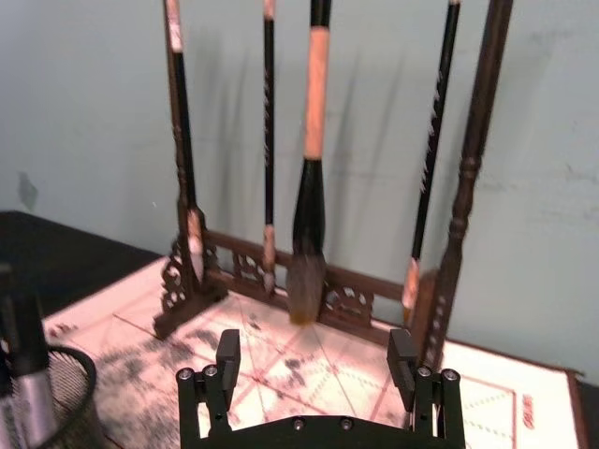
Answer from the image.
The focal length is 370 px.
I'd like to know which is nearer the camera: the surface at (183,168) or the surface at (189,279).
the surface at (183,168)
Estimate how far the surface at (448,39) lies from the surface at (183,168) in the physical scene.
22.6 centimeters
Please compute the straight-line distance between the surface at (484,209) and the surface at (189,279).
29.3 centimeters
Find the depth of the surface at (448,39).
19.7 centimeters
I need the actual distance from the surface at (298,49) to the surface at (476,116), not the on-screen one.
21.6 centimeters
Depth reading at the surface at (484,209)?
33.0 centimeters
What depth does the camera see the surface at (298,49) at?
36.3 centimeters
